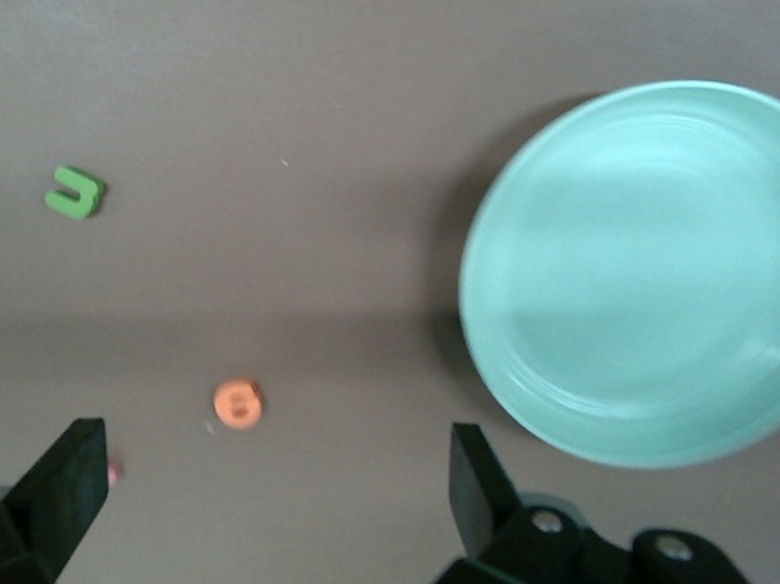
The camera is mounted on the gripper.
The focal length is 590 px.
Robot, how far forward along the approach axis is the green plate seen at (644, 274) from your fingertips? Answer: 14.5 centimetres.
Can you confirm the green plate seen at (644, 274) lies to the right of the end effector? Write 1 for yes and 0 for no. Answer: 1
